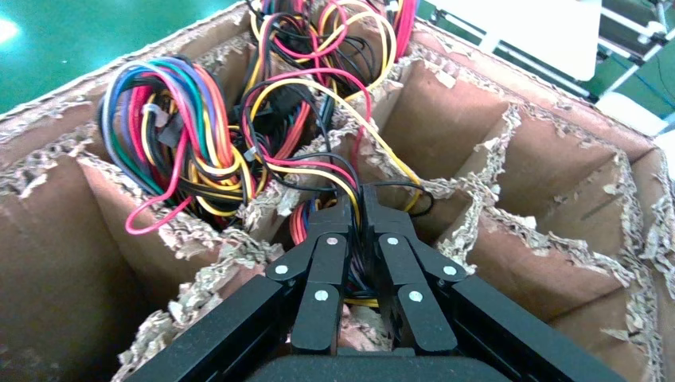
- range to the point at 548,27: 1.078 meters.
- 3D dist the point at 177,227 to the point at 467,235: 0.125 meters.
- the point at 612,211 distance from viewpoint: 0.201 meters.
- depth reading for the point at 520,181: 0.266 meters.
